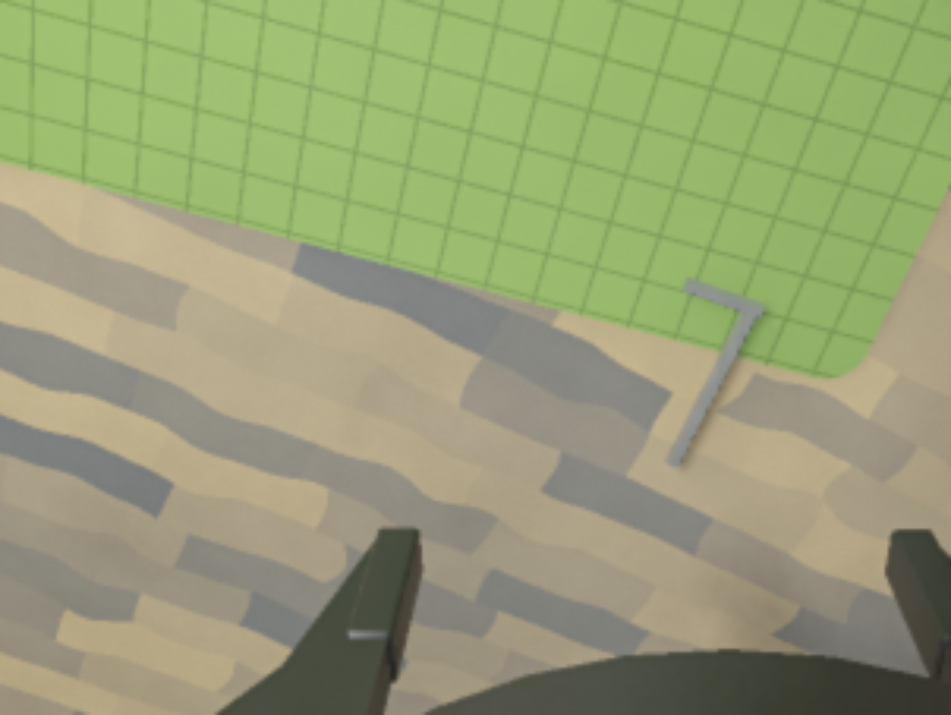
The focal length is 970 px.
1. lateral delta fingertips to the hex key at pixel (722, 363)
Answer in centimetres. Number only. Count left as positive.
-2.7
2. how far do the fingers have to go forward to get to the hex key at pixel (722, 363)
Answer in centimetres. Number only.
11.5
